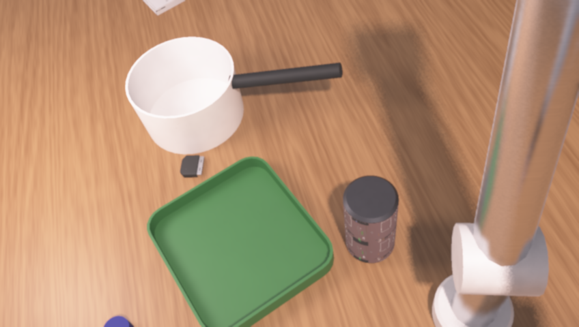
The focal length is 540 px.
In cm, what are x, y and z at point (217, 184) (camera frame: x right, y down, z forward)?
(-10.9, 3.2, 81.0)

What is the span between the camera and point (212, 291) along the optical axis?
28.19 inches

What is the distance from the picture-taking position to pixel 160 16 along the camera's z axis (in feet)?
3.484

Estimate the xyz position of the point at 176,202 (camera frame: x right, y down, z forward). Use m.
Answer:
(-0.165, 0.057, 0.783)

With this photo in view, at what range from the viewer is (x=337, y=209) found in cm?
76.8

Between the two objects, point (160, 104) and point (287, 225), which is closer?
point (287, 225)

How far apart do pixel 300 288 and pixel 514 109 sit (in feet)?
1.301

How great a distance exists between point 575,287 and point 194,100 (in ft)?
2.077

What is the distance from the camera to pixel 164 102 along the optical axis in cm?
92.2

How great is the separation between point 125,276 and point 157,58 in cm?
35.8

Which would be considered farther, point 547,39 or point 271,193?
point 271,193

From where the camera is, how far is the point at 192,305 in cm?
68.5

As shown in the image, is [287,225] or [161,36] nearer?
[287,225]

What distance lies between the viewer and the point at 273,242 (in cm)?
74.7

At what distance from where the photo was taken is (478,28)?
3.079 feet

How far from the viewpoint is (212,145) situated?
85.2 cm

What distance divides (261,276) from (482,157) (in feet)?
1.207
